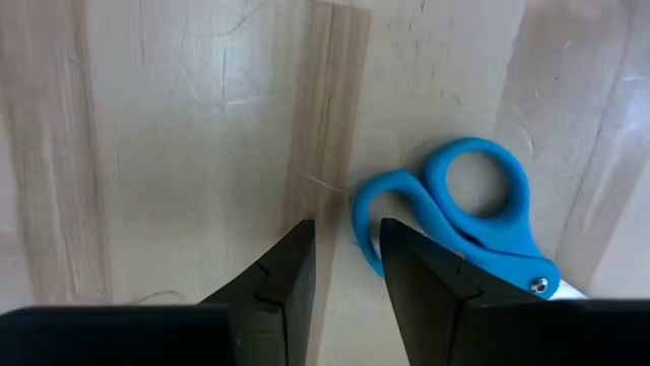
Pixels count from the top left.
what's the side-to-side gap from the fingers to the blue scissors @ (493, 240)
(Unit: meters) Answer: right 0.048 m
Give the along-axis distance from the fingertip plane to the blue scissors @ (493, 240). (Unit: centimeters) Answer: 0.5 cm
